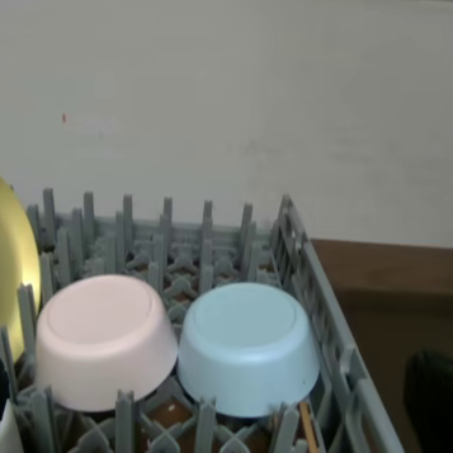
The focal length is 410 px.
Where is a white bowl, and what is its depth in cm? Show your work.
Location: (104, 334)
Edges: (37, 343), (175, 343)
Size in pixels = 175 − 37 = 138 px
Real size ≈ 10.3 cm
Distance from the camera = focal length × real size ÷ size in pixels = 410 × 10.3 ÷ 138 = 30.6 cm
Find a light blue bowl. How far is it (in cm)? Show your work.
Location: (249, 357)
Edges: (179, 350), (315, 350)
Size in pixels = 315 − 179 = 136 px
Real size ≈ 10.3 cm
Distance from the camera = focal length × real size ÷ size in pixels = 410 × 10.3 ÷ 136 = 31.1 cm
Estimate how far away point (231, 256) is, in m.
0.575
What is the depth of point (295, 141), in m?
0.609
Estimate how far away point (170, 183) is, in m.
0.639
